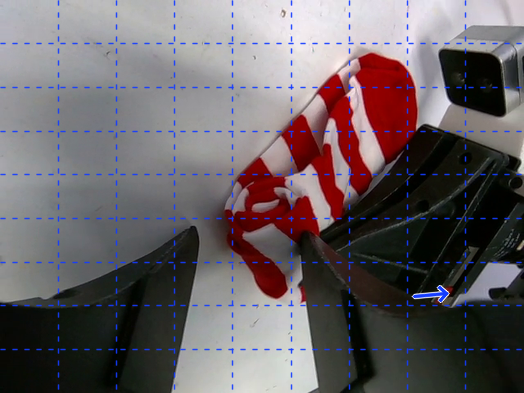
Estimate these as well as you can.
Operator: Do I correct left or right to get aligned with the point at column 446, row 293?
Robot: right
